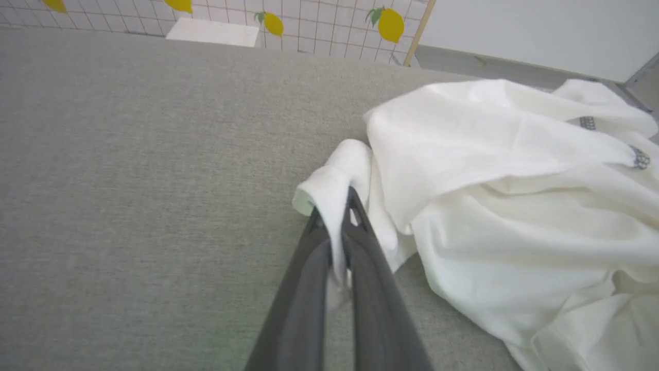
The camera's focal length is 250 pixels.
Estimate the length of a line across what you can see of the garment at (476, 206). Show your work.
Real span ≈ 14.7 cm
Opposite edges: (476, 81), (476, 323)
Span in the image = 323 - 81 = 242 px
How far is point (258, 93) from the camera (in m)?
0.231
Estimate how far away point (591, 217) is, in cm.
11.4
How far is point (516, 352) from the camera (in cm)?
13.5
